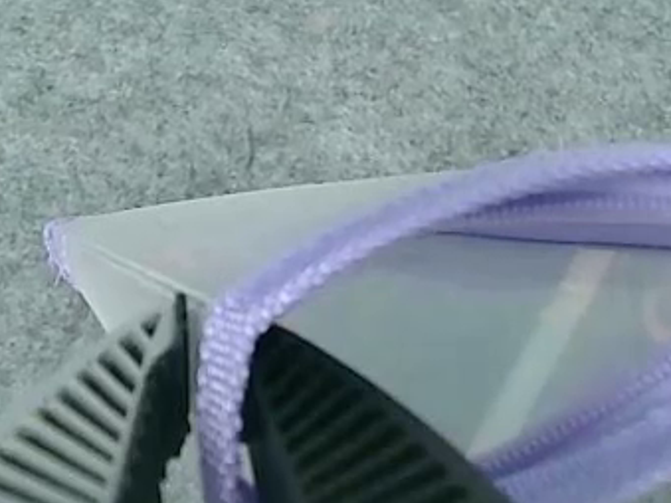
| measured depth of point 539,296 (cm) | 31.4 |
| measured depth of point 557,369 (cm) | 30.5 |
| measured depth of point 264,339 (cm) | 12.2 |
